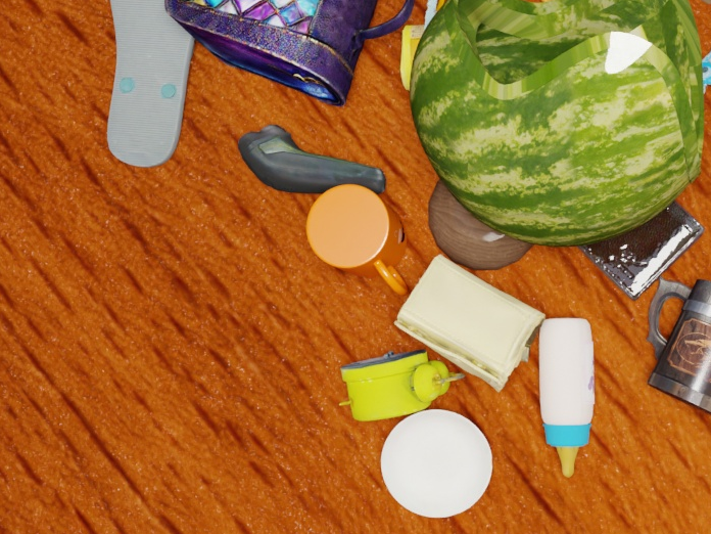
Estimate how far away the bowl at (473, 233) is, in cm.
92.6
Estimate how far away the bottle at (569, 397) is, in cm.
88.0
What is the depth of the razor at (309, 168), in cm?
94.3
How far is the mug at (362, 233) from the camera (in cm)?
89.7
